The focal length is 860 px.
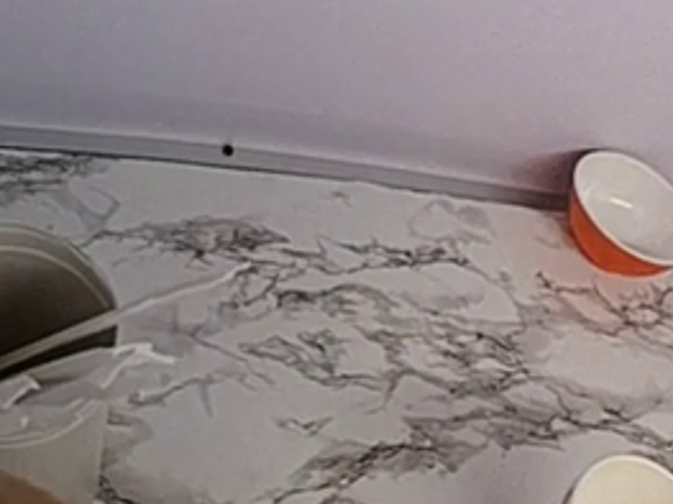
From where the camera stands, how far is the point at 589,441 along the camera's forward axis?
0.586m

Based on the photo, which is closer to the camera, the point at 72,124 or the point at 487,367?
the point at 487,367

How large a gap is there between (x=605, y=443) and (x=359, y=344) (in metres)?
0.192

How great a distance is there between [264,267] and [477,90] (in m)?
0.219

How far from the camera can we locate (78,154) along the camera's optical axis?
61.6cm

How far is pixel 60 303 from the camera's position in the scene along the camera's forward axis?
0.390 m

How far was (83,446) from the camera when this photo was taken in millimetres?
370

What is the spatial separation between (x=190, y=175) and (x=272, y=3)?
0.462ft

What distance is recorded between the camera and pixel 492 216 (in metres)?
0.699

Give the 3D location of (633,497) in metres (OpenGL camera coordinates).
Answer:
(0.160, -0.125, -0.430)

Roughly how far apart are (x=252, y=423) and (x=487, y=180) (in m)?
0.323

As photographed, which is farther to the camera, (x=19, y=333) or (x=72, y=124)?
(x=72, y=124)

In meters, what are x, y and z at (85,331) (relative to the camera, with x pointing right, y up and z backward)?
(-0.107, -0.033, -0.358)

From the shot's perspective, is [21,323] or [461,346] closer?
[21,323]

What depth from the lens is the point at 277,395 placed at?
535mm

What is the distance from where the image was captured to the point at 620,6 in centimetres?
60.7

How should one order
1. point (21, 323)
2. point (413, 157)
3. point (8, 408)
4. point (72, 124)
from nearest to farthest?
point (8, 408) → point (21, 323) → point (72, 124) → point (413, 157)

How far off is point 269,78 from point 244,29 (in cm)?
4.8

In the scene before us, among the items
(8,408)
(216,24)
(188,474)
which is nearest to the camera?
(8,408)

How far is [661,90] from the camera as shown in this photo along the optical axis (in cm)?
67.6

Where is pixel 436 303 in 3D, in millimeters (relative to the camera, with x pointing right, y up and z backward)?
(72, -36, -621)

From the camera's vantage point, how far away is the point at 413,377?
0.575m

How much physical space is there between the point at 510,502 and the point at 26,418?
33.4cm
